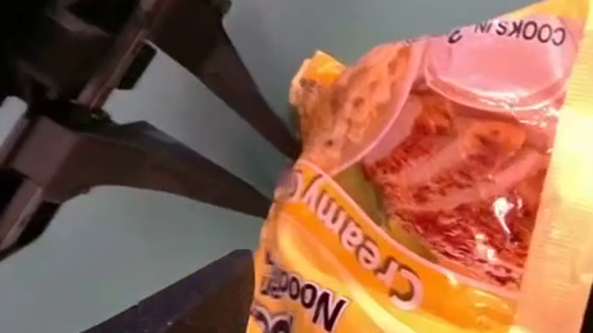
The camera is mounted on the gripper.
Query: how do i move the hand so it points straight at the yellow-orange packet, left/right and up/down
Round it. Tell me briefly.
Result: Approximately 1cm right and 2cm up.
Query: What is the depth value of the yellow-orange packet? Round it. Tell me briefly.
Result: Roughly 9cm from the viewpoint.
